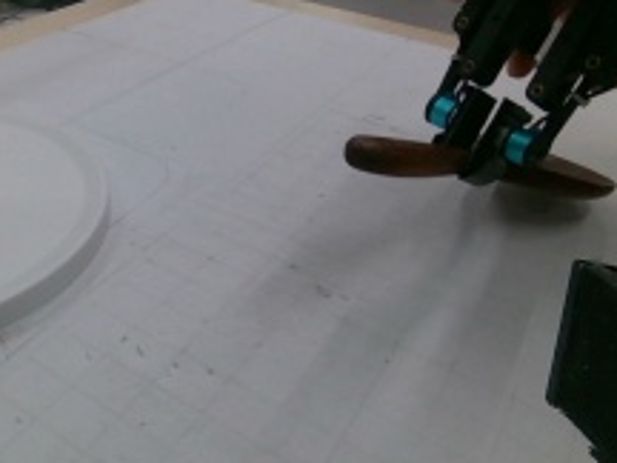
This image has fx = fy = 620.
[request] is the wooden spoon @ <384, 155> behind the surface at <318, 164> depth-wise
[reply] Nope.
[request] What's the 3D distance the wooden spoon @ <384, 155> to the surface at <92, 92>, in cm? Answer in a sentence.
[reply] The actual distance between the wooden spoon @ <384, 155> and the surface at <92, 92> is close to 27.1 centimeters.
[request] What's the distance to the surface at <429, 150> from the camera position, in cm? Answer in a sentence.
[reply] From the lens, the surface at <429, 150> is about 28.0 centimeters away.
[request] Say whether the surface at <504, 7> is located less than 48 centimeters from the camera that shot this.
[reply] Yep.
